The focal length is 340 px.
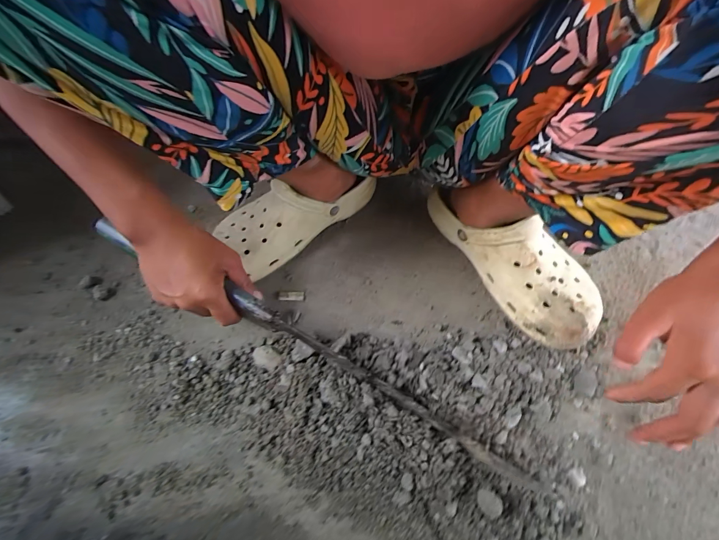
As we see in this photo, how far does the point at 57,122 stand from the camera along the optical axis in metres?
0.310

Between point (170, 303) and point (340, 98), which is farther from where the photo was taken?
point (170, 303)

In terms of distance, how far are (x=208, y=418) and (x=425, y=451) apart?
0.223m

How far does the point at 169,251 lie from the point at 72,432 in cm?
22.3

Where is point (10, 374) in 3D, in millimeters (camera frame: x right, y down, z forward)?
(-390, 117, 381)

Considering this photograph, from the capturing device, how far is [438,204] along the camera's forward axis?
1.538 ft

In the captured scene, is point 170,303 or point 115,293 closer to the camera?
point 170,303

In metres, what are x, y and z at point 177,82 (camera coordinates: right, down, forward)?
(-0.099, -0.102, 0.185)

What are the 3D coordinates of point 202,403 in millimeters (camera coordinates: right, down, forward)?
(-167, 142, 363)

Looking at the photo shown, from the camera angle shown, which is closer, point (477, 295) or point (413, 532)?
point (413, 532)

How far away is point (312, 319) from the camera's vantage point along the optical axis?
1.342ft

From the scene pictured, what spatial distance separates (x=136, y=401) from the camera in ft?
1.203

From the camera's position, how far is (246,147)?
25.7 cm

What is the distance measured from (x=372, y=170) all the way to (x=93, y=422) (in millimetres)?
408

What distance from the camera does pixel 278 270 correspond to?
0.452 m

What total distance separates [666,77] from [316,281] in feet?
1.190

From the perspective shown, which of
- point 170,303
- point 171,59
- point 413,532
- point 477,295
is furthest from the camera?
point 477,295

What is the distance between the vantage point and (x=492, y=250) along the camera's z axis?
0.391 metres

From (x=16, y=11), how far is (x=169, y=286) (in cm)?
23.1

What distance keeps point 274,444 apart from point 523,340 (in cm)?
29.0

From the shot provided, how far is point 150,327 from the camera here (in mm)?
411

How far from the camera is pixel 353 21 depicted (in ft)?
0.623

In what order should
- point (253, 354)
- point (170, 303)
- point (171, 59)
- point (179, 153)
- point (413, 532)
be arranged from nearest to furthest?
point (171, 59) → point (179, 153) → point (413, 532) → point (170, 303) → point (253, 354)
